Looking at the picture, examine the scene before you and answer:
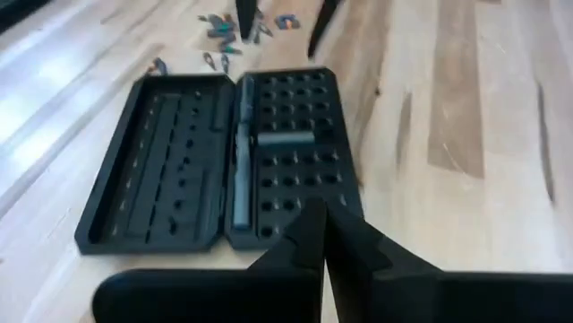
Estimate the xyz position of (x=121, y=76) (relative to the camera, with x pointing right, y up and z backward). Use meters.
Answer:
(-0.183, 0.096, -0.313)

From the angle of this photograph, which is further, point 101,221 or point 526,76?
point 526,76

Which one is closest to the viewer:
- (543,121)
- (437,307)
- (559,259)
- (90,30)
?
(437,307)

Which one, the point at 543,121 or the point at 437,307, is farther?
the point at 543,121

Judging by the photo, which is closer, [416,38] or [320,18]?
[320,18]

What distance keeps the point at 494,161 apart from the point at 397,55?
0.507 ft

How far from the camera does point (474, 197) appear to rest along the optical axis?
216 mm

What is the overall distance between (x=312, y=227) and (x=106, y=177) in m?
0.196

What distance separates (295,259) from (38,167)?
28.4 centimetres

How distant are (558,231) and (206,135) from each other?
0.271m

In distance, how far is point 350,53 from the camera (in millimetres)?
327

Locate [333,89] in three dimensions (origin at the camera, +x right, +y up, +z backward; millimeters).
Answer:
(41, 70, -270)

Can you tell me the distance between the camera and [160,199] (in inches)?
8.27

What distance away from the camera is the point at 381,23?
1.184ft

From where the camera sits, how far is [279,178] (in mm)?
216

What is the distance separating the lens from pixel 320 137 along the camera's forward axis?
0.778ft

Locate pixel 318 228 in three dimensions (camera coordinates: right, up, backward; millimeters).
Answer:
(8, -17, -78)

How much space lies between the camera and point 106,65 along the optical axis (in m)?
0.326

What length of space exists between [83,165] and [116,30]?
21.8cm

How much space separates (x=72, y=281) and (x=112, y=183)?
69 millimetres

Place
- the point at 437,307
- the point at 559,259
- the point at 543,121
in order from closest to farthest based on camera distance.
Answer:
the point at 437,307
the point at 559,259
the point at 543,121

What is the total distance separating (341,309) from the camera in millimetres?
78

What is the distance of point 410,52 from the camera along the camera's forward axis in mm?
325
